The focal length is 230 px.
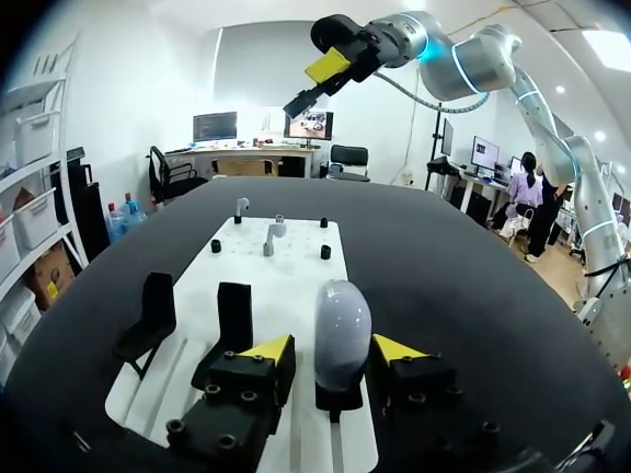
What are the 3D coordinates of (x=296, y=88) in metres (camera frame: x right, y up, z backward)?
(-0.251, 1.731, -2.286)

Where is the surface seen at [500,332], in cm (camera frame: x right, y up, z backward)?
(16.6, -8.5, -14.6)

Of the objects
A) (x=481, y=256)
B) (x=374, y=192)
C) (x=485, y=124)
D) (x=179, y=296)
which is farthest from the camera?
(x=485, y=124)

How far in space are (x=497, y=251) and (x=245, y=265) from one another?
384 mm

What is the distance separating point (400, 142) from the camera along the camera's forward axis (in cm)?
247.4

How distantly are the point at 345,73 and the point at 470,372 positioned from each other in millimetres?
353

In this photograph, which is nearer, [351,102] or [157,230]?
[157,230]

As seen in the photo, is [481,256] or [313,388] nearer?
[313,388]

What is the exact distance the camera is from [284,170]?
2138mm

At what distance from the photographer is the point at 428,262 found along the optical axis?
10.14 inches

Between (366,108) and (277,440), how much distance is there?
9.288 feet

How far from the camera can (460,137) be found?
2322 millimetres

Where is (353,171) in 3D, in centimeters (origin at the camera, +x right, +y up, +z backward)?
(33.3, 58.9, -200.4)

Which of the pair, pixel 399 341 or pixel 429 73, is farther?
pixel 429 73

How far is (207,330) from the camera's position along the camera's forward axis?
0.464ft

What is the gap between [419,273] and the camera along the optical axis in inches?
9.20

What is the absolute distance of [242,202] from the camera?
0.296m

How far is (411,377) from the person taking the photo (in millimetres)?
64

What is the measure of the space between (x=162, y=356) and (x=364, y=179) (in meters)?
1.771

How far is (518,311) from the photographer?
0.548 feet

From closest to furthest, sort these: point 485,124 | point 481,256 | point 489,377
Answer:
point 489,377
point 481,256
point 485,124

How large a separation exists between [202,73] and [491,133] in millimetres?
3896

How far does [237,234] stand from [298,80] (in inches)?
105.44
